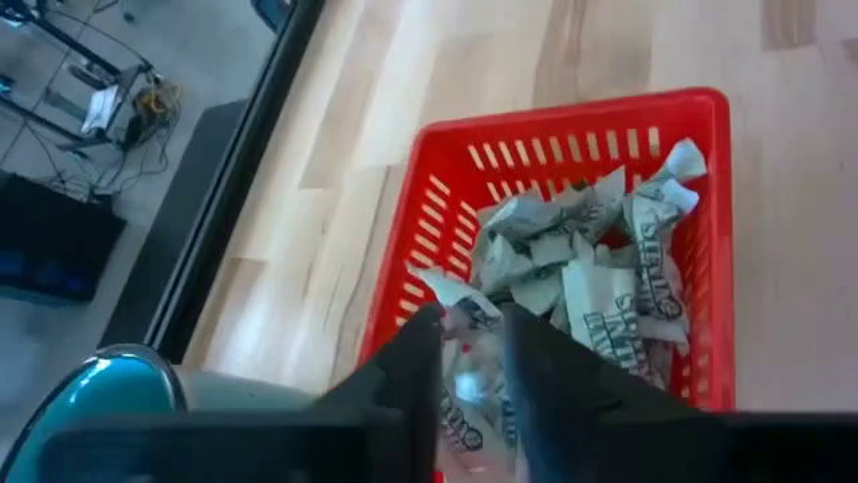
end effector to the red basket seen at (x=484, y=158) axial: 4 in.
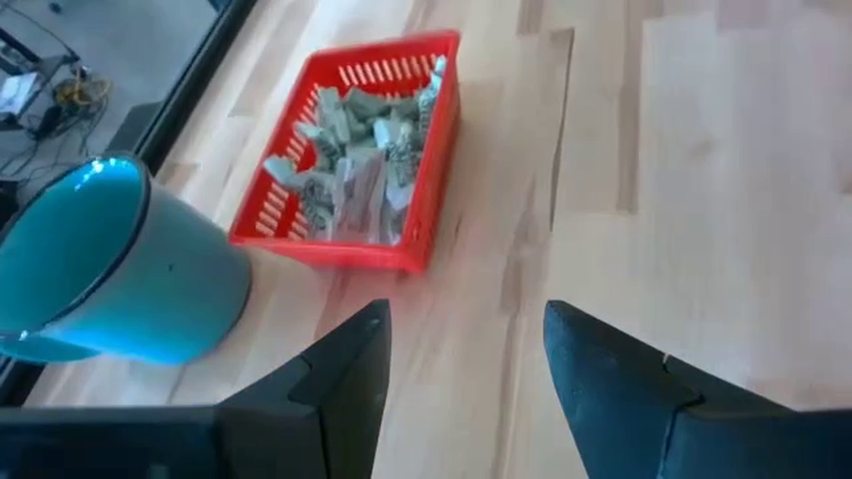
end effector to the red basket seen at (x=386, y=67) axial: 9 in.
